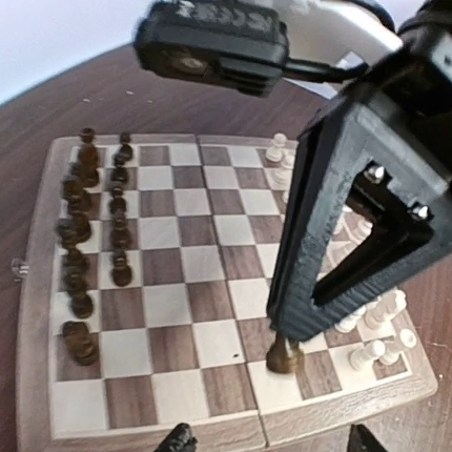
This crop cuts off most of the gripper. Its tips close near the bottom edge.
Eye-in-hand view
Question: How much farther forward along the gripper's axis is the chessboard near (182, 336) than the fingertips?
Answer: 11.0cm more.

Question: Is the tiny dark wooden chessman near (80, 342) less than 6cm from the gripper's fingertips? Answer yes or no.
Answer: No

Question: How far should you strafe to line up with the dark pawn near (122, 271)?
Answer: Best guess: 9.5cm to the left.

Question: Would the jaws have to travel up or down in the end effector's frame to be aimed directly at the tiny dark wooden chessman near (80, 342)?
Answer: Move the gripper down.

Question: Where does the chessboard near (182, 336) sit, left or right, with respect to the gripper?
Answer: Left, no doubt.

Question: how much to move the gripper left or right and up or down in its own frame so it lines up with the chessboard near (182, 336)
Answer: The gripper should go 5.6cm to the left and 4.6cm down.

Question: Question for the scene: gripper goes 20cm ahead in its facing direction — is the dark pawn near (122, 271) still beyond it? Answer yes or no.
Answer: No

